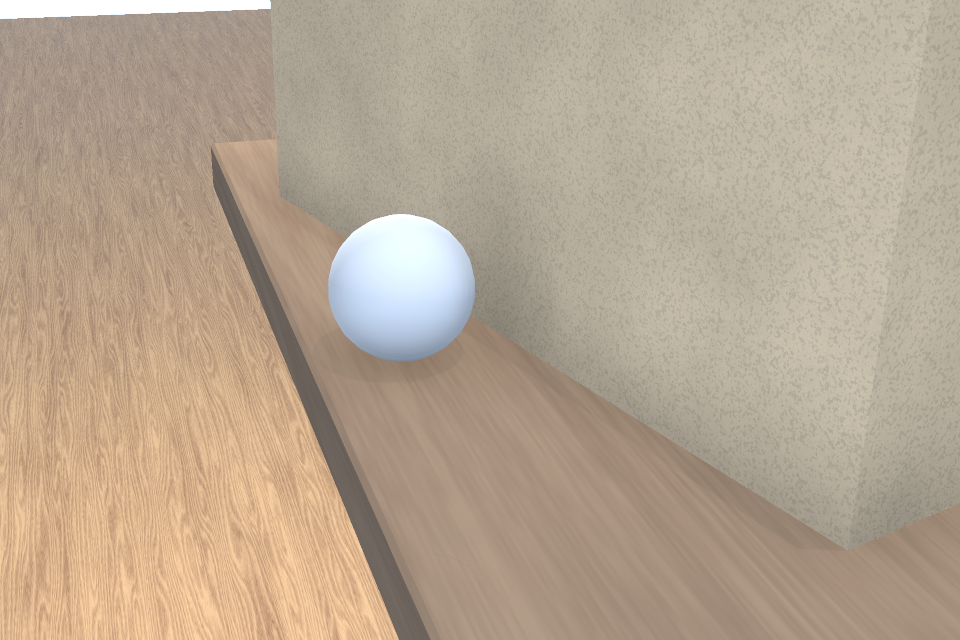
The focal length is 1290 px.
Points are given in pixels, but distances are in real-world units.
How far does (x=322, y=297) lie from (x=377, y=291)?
0.097 metres

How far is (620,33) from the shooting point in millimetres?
426

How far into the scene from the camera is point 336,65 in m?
0.604

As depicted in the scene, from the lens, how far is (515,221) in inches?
19.77

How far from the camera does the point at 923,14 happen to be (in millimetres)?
324

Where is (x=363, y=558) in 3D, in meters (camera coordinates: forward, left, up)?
(1.552, 0.140, -0.287)

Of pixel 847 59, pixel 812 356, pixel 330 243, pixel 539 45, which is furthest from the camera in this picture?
pixel 330 243

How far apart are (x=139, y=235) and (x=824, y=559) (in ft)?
7.736

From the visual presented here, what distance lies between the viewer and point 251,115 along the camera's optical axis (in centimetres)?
348.2

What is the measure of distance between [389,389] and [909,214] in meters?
0.208

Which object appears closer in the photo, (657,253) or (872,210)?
(872,210)

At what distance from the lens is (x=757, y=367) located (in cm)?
40.3

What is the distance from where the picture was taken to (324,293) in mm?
566

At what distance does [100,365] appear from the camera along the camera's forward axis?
203.4cm

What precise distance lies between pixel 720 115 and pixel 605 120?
0.188ft

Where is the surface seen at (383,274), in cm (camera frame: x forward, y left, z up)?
(47.0, 3.5, 1.7)

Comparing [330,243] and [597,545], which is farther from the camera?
[330,243]

